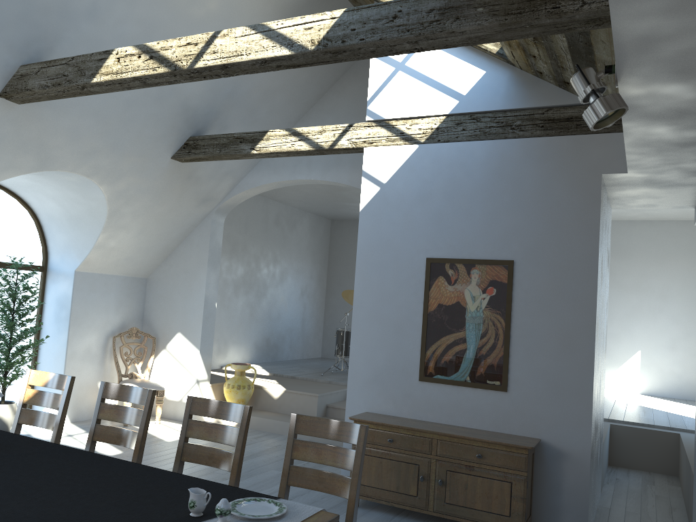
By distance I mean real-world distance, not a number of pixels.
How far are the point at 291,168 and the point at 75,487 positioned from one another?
524 centimetres

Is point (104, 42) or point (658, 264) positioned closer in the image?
point (104, 42)

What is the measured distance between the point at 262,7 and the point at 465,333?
355 centimetres

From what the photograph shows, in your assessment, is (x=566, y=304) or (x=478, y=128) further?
(x=478, y=128)

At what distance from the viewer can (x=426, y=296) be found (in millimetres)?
5136

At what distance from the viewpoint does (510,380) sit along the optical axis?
4.77 metres

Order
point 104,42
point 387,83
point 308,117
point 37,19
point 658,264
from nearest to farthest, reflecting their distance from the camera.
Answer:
point 37,19
point 104,42
point 387,83
point 308,117
point 658,264

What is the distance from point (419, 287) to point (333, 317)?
767cm

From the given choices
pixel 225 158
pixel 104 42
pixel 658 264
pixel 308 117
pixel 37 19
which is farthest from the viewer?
pixel 658 264

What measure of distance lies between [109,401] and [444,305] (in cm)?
492

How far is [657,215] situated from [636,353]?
2330mm

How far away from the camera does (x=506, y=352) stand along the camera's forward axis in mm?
4797

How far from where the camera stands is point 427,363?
5.07 m

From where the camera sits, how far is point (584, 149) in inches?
185

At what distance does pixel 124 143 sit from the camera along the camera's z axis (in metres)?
6.04

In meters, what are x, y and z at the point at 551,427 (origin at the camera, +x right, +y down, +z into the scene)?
(1.55, 1.27, 4.60)

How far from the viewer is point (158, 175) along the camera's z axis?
6717 millimetres

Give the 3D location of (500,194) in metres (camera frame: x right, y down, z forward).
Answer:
(1.25, -0.54, 4.95)

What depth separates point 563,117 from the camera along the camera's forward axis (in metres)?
4.81

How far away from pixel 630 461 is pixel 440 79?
4864mm

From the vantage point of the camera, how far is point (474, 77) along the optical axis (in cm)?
515

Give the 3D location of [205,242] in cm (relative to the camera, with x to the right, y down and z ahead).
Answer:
(-186, -24, 787)

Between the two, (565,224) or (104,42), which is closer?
(565,224)
